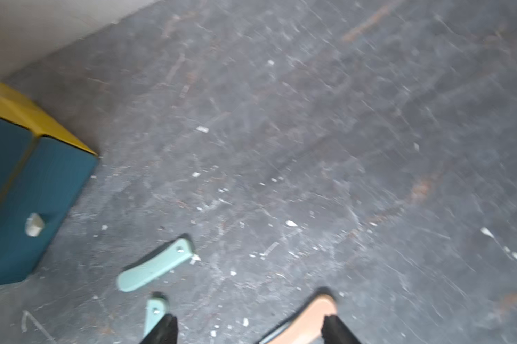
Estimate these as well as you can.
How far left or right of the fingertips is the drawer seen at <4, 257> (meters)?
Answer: left by 0.288
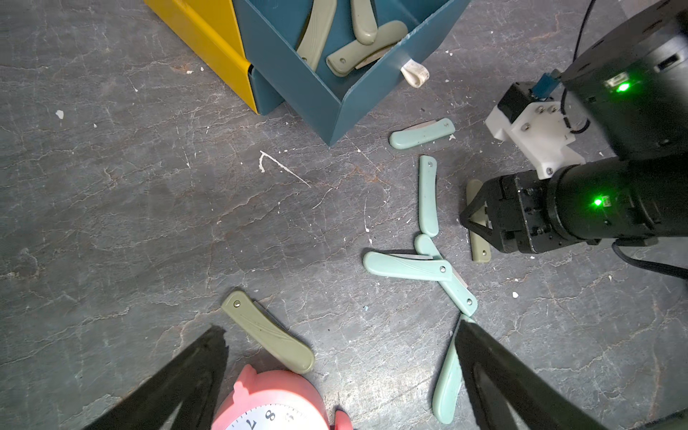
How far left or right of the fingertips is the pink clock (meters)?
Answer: left by 0.054
